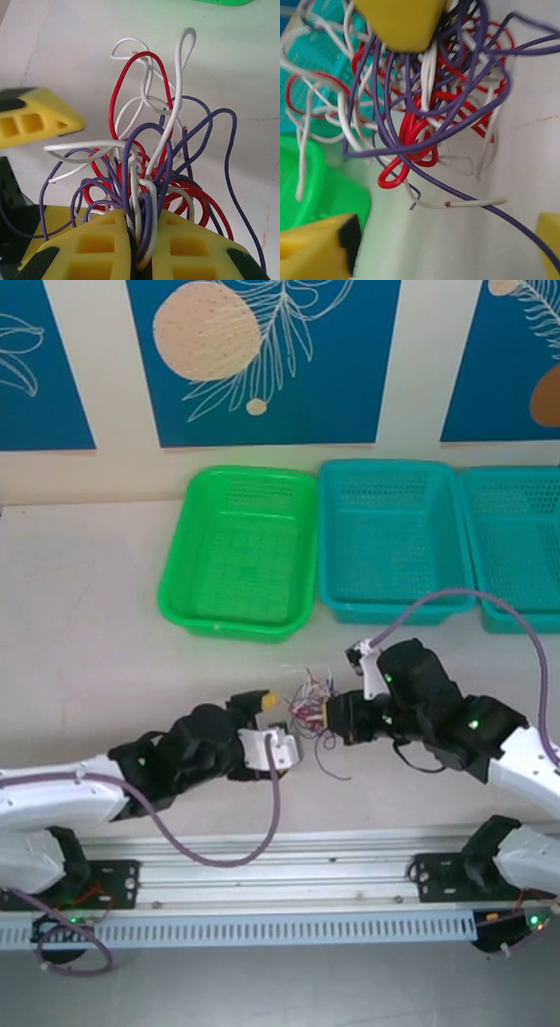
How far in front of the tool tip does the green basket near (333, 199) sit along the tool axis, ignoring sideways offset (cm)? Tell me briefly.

12.3 cm more.

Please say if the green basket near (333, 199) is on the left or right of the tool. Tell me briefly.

left

